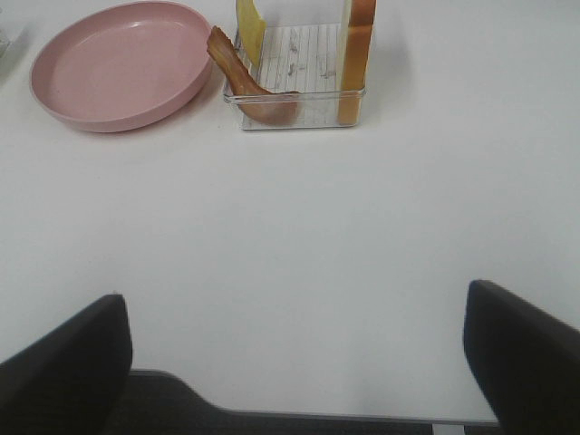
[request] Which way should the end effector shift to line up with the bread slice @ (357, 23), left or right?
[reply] Right.
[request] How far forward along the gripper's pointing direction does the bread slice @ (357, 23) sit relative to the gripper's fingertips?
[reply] Roughly 28.1cm.
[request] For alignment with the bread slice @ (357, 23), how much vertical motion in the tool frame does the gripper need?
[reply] 7.5cm up.
